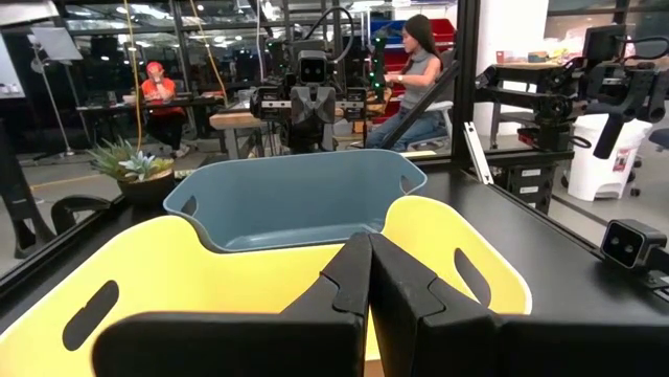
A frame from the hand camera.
Which sits further from the lens, the point at <238, 243> or the point at <313, 309>? Answer in a sentence.
Answer: That would be the point at <238, 243>.
Does the point at <574, 174> sit beyond the 500 cm mark from the camera?
Answer: no
Please determine how far apart the point at <601, 250> and the point at <40, 162> are. Report lengths in centimetres. Answer in a sentence.
Answer: The distance is about 536.4 cm.
Could you check which is nearer to the camera, the point at <393, 252> or the point at <601, 250>? Answer in a sentence.
Answer: The point at <393, 252> is nearer.
I'm checking: the point at <239, 21> further than 630 cm from the camera?
Answer: no
Give me the depth of the point at <40, 162>. Report lengths in centimetres. Answer in a sentence.
Answer: The camera is 405.2 cm from the point at <40, 162>.
